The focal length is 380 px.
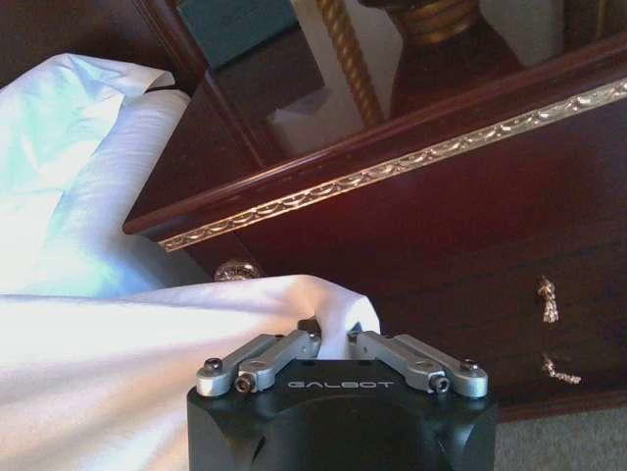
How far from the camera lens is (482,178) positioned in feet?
1.07

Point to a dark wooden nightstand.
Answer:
(441, 196)

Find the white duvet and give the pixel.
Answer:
(197, 335)

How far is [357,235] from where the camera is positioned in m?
0.37

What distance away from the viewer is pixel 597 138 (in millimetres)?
300
